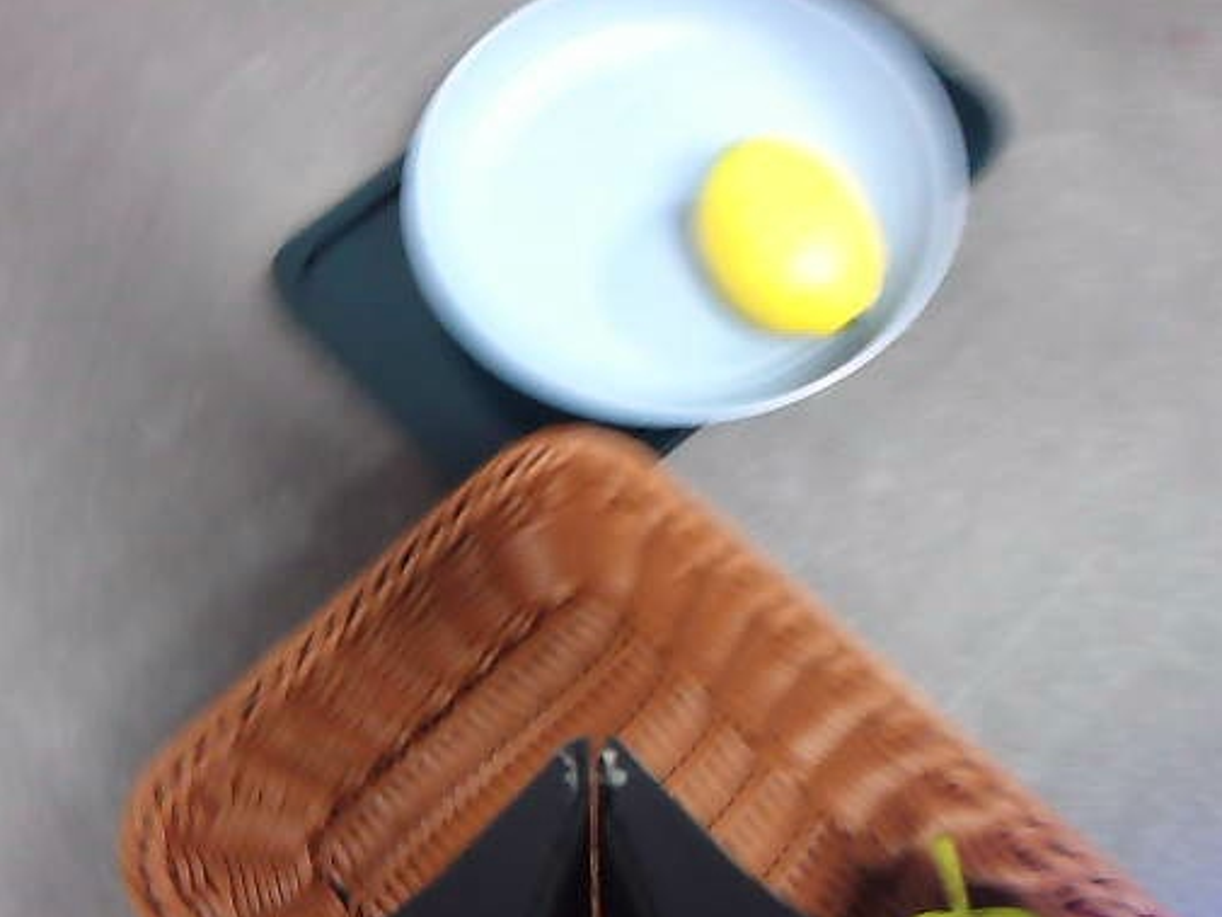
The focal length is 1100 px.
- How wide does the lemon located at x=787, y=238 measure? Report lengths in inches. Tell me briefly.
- In reality, the lemon located at x=787, y=238 is 2.3 in wide.
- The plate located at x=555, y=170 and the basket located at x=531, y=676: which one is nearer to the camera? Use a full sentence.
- Comparing the plate located at x=555, y=170 and the basket located at x=531, y=676, the smaller distance from the camera belongs to the basket.
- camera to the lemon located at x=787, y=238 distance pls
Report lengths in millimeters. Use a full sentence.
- The camera sees the lemon located at x=787, y=238 at a depth of 373 mm.
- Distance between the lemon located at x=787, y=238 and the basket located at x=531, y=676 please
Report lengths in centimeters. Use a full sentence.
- The direct distance between the lemon located at x=787, y=238 and the basket located at x=531, y=676 works out to 17.3 cm.
